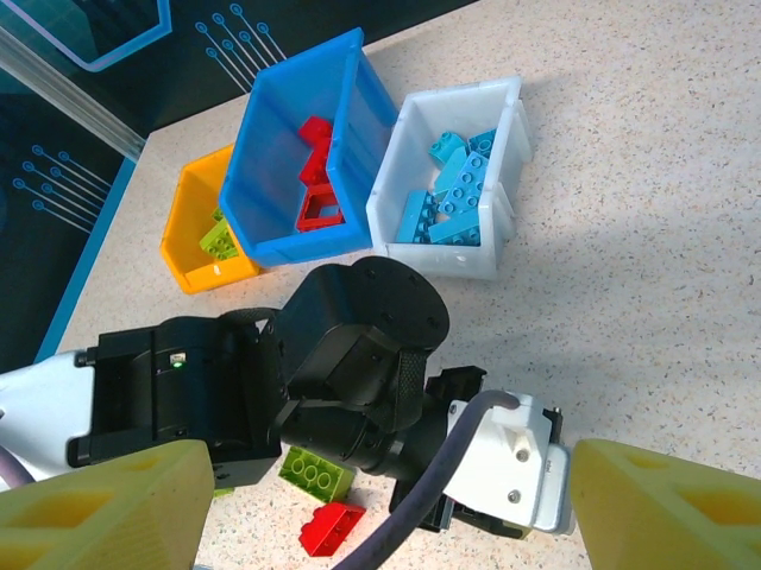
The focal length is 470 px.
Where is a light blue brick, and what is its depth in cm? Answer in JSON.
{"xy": [419, 216], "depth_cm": 45.8}
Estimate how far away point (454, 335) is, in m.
0.42
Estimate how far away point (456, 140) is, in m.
0.48
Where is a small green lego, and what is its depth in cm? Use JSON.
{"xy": [313, 474], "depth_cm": 41.1}
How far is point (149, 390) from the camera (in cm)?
21.4
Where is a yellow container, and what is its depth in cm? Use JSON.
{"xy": [196, 270], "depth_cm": 57.5}
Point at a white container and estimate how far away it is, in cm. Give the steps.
Location: (477, 107)
Edge pixels: (385, 157), (516, 185)
Span in the image = √((516 - 385)² + (185 - 157)²) = 134 px
Real span ≈ 12.8 cm
Depth = focal length × real span / span in the image = 470 × 12.8 / 134 = 44.9 cm
